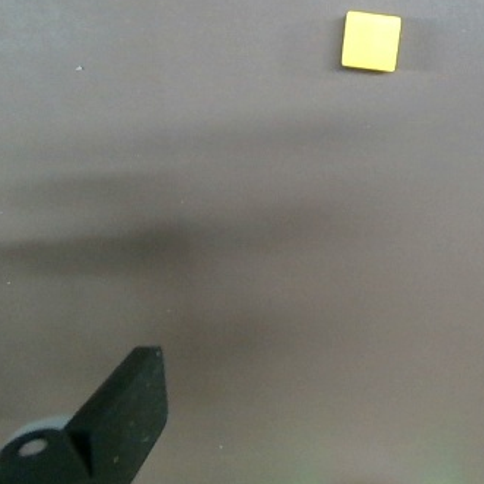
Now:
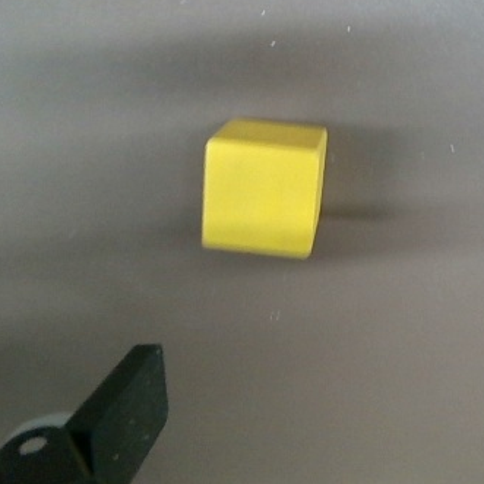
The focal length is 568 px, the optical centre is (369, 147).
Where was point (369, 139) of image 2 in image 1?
[424, 24]
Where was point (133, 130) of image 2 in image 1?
[296, 18]
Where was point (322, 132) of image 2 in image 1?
[400, 17]
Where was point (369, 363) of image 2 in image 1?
[420, 159]
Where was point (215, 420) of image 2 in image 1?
[329, 197]
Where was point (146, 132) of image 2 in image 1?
[303, 18]
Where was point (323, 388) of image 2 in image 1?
[393, 175]
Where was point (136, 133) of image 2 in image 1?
[298, 19]
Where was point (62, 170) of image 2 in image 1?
[255, 40]
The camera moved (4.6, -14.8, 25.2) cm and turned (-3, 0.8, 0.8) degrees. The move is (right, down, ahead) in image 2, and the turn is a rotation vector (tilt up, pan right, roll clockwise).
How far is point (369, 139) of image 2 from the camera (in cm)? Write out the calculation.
In image 1: (424, 24)
Lens distortion: small
Corrected for the turn = (424, 24) rotated by (3, -0.8, -0.8) degrees = (415, -8)
Disparity in y = -8 − 139 = -147 px
Pixels from centre = -8 − 147 = -155 px
Depth = (focal length × move down − pixels from centre × move ahead) ÷ disparity = (568 × (-14.8) − (-155) × 25.2) ÷ (-147) = (-8406.4 − (-3906)) ÷ (-147) = -4500.4 ÷ (-147) = 30.6 cm
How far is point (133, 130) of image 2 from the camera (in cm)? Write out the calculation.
In image 1: (296, 18)
Lens distortion: small
Corrected for the turn = (296, 18) rotated by (3, -0.8, -0.8) degrees = (285, -13)
Disparity in x = 285 − 133 = 152 px
Pixels from centre = 285 − 369 = -84 px
Depth = (focal length × move right − pixels from centre × move ahead) ÷ disparity = (568 × 4.6 − (-84) × 25.2) ÷ 152 = (2612.8 − (-2116.8)) ÷ 152 = 4729.6 ÷ 152 = 31.1 cm
